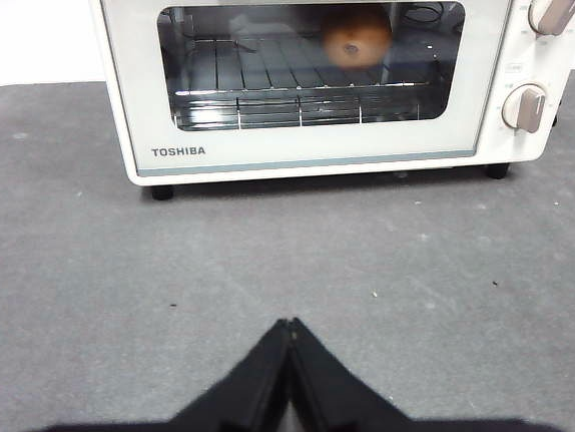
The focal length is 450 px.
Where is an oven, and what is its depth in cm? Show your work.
Pixel: (321, 161)
Endpoints: (110, 100), (560, 100)
Apparent span = 560 - 110 = 450 px
Real span ~ 35.6 cm
Distance = focal length * real span / apparent span = 450 * 35.6 / 450 = 35.6 cm
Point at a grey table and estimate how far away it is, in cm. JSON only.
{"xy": [111, 291], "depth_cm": 31.0}
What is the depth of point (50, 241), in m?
0.359
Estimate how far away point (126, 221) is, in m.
0.382
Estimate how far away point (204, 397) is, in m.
0.088
